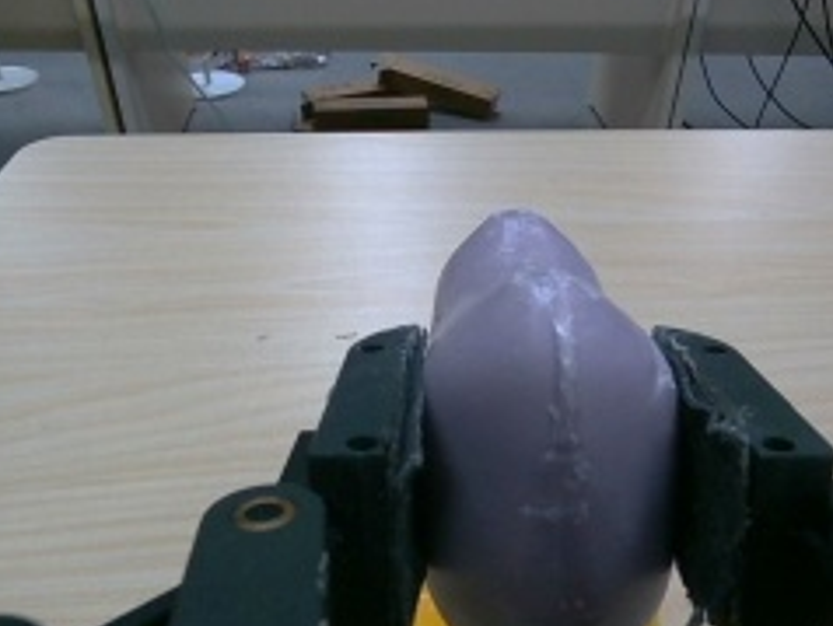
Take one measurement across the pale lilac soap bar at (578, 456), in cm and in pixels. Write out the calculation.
Real span ~ 2.7 cm
Edge pixels: (432, 456), (673, 456)
Span in the image = 673 - 432 = 241 px
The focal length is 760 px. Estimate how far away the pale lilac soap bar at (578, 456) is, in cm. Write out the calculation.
Distance from the camera = focal length * real span / span in the image = 760 * 2.7 / 241 = 8.5 cm
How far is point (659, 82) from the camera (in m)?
1.890
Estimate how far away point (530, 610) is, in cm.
7.9
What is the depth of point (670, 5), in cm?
160.7
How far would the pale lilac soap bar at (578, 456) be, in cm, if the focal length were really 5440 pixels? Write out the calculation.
Distance from the camera = focal length * real span / span in the image = 5440 * 2.7 / 241 = 60.9 cm
